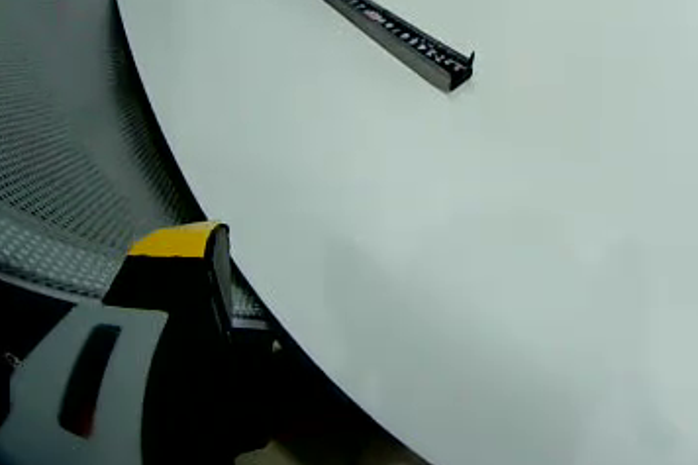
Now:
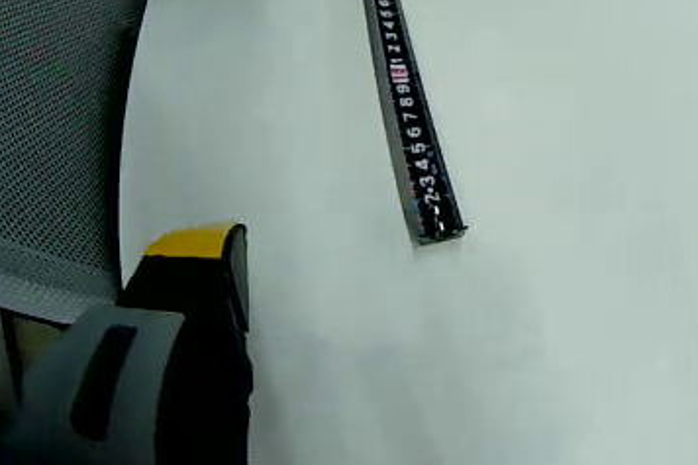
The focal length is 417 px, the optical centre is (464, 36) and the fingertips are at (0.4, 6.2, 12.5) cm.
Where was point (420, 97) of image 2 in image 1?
[396, 19]
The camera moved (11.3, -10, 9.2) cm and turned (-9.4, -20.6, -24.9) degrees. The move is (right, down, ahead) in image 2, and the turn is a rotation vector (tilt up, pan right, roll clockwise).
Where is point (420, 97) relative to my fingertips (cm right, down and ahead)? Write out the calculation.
Same point in image 1: (396, 19)
Lens distortion: small
Without the rotation = (396, 19) rotated by (9.4, 20.6, 24.9) degrees = (573, -45)
Disparity in x = 573 − 420 = 153 px
Pixels from centre = 573 − 464 = 109 px
Depth = (focal length × move right − pixels from centre × move ahead) / disparity = (417 × 11.3 − 109 × 9.2) / 153 = (4712.1 − 1002.8) / 153 = 3709.3 / 153 = 24.2 cm
Right of the camera = (x − centre x) × depth / focal length = (420 − 464) × 24.2 / 417 = -2.6 cm
Down from the camera = (y − centre y) × depth / focal length = (97 − 36) × 24.2 / 417 = 3.5 cm
Offset = (right, down, depth) − fingertips = (-2.6, 3.5, 24.2) − (0.4, 6.2, 12.5) = (-3.0, -2.7, 11.7) cm
Is that point where the fingertips would close? no
